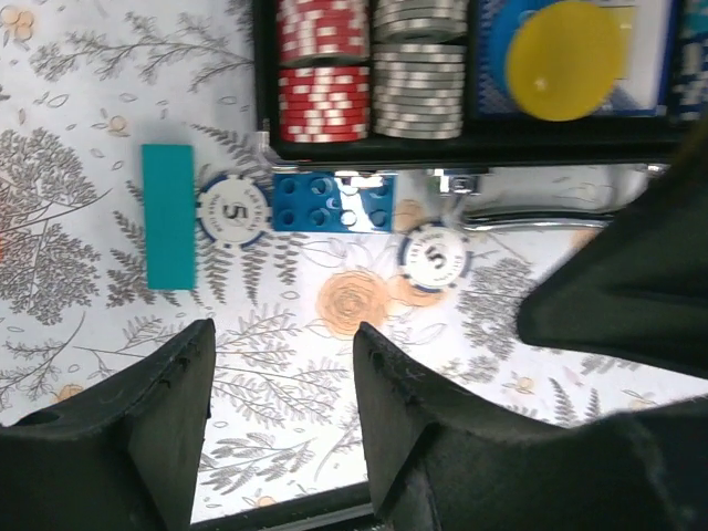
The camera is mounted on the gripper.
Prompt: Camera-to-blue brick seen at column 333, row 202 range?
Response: 0.25 metres

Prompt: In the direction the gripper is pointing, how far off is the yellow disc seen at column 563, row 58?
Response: 0.12 metres

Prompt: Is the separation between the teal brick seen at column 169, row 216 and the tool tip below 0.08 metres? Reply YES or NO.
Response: NO

